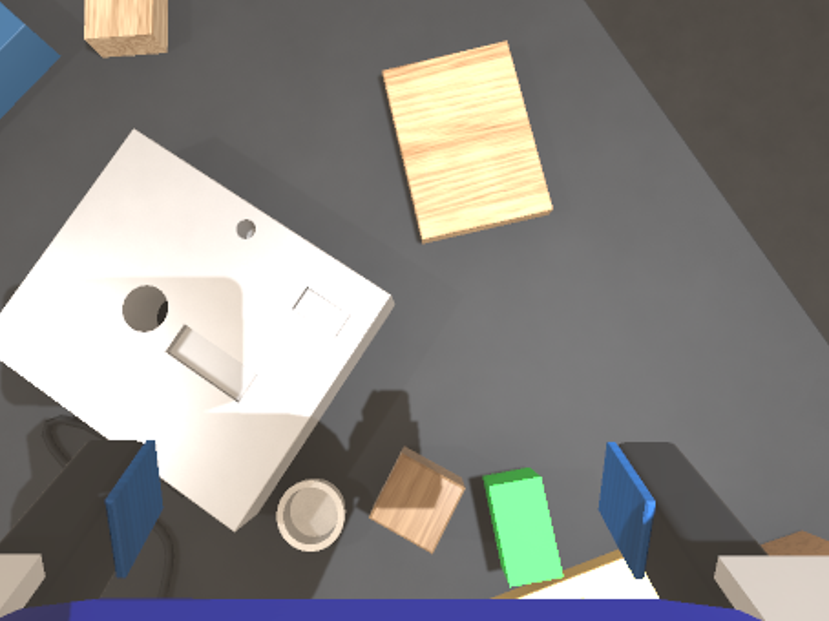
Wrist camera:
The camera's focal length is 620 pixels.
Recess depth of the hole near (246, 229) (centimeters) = 1.9
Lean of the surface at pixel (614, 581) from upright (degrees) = 90
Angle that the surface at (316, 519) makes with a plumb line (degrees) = 90
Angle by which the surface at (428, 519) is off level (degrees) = 0
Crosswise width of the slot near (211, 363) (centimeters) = 1.7
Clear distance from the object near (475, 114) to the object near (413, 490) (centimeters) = 11.6
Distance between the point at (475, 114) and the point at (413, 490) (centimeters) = 21.1
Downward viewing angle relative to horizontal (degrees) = 84
